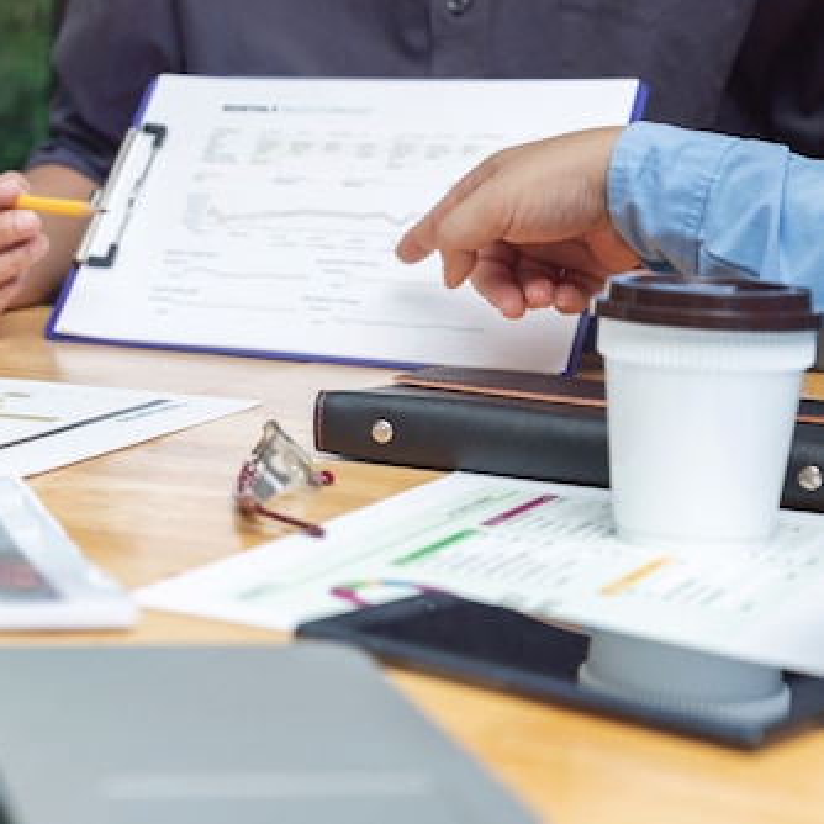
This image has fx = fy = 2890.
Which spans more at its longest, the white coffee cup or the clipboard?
the clipboard
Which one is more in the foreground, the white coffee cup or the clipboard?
the white coffee cup
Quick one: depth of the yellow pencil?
about 1.62 m
